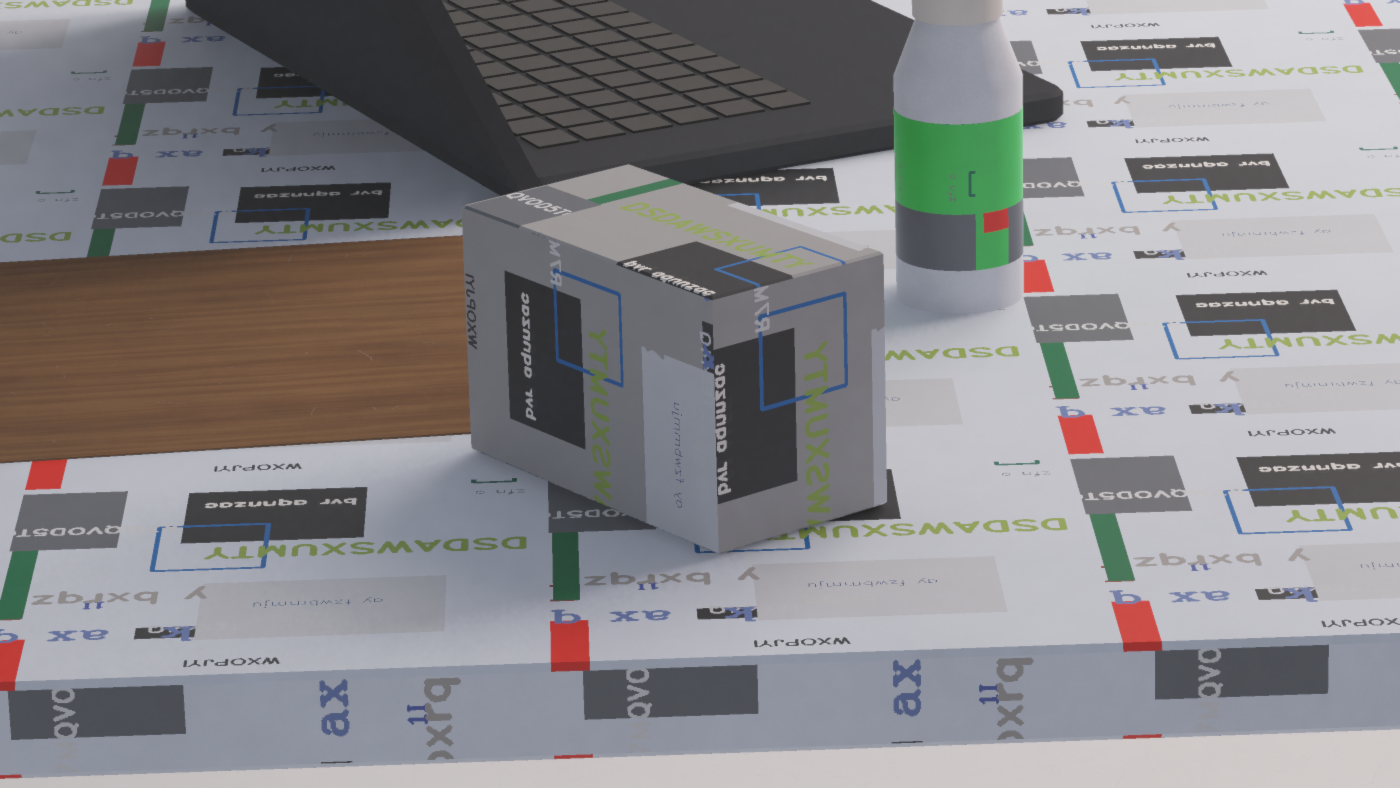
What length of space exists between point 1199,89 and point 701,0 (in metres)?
0.215

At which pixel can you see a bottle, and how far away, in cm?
(958, 161), 175.4 cm

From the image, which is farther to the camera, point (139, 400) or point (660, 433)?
point (139, 400)

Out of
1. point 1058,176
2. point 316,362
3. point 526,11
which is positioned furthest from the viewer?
point 526,11

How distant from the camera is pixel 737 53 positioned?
2039 millimetres

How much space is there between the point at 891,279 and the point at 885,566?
0.271 metres

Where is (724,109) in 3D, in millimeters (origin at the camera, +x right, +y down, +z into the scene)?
(9, -105, 1963)

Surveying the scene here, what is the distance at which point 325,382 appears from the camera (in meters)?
1.720

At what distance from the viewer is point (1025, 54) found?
6.797ft

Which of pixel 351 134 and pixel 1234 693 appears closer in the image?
pixel 1234 693

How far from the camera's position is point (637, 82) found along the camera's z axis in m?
2.000

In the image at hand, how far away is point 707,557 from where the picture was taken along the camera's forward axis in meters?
1.564

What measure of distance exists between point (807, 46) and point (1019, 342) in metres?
0.331

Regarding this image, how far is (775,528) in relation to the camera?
62.00 inches

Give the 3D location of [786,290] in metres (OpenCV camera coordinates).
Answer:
(0.025, -0.030, 1.554)

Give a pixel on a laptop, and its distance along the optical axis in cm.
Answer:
(604, 79), 200.5 cm

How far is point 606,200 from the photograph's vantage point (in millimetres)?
1630

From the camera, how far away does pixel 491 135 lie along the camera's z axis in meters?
1.874
